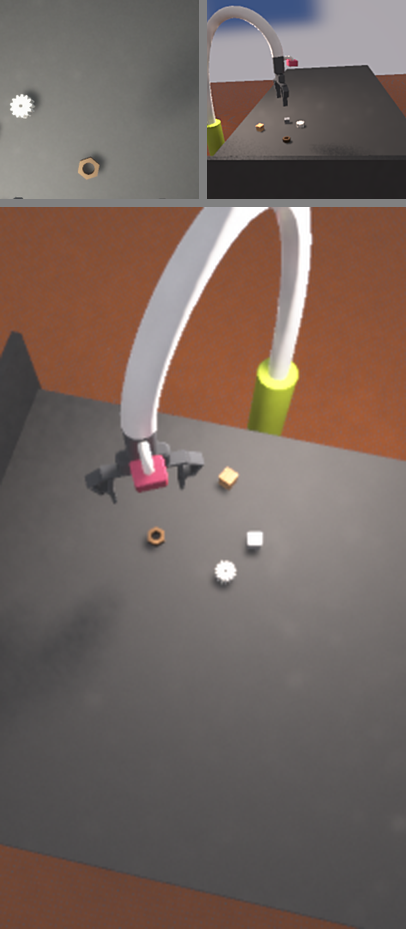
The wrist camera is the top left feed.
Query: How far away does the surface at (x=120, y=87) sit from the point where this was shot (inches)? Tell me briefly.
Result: Seen from the camera, the surface at (x=120, y=87) lies at a depth of 13.6 in.
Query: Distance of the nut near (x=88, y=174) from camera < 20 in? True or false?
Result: true
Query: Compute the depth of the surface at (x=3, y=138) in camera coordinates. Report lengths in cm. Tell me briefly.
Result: From the viewpoint of this photo, the surface at (x=3, y=138) is 32.4 cm away.
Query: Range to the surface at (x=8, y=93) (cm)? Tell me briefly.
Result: The surface at (x=8, y=93) has a depth from the camera of 33.8 cm.
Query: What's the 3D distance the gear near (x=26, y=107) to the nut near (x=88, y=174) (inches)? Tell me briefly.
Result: The 3D distance between the gear near (x=26, y=107) and the nut near (x=88, y=174) comes to 6.0 in.
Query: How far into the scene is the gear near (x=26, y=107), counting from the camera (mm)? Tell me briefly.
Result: Along the camera's viewing axis, the gear near (x=26, y=107) is 314 mm out.
